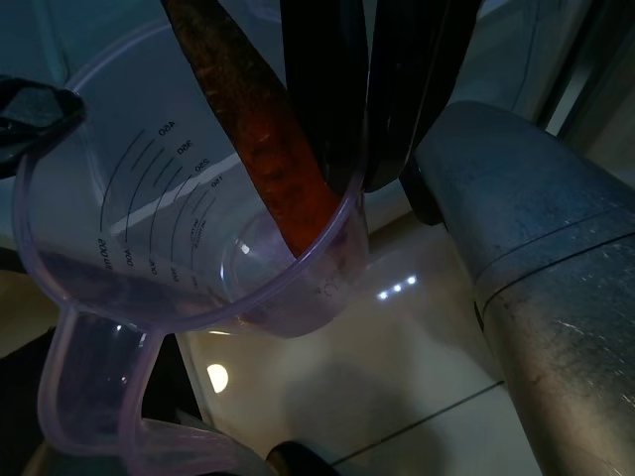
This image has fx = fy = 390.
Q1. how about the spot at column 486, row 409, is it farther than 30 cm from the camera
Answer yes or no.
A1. Yes

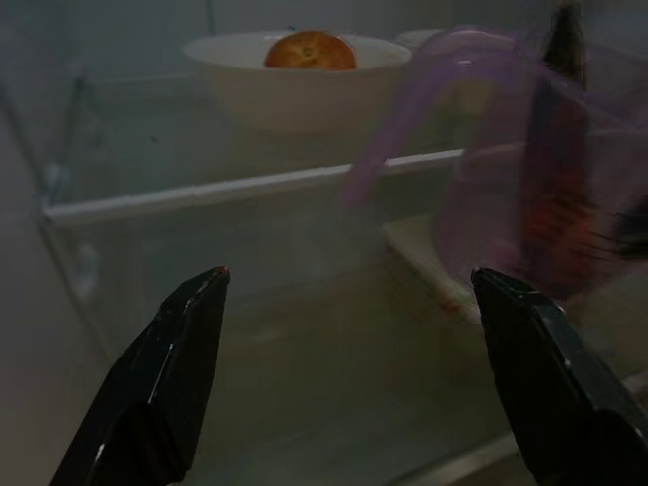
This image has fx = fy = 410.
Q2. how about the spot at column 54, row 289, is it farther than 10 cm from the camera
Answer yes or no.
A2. Yes

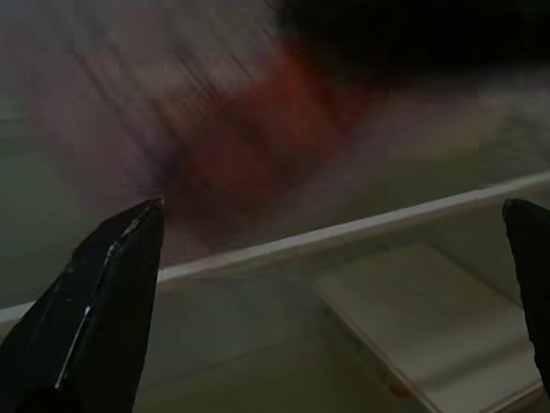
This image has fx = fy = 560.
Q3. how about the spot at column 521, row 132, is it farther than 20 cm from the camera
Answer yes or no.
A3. Yes

